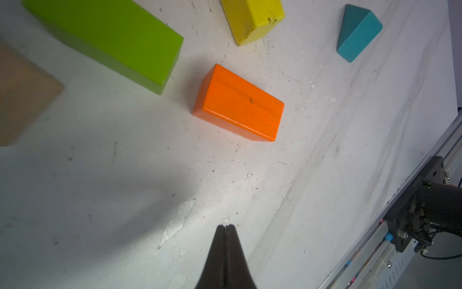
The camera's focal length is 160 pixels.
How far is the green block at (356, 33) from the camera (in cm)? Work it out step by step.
Actual span ≈ 3.8 cm
Edges: (342, 21), (368, 44)
Span in the image = √((368 − 342)² + (44 − 21)²) = 35 px
Distance = focal length × actual span ÷ span in the image = 160 × 3.8 ÷ 35 = 17.4 cm
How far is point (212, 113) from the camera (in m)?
0.102
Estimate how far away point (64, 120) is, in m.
0.096
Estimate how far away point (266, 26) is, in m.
0.122
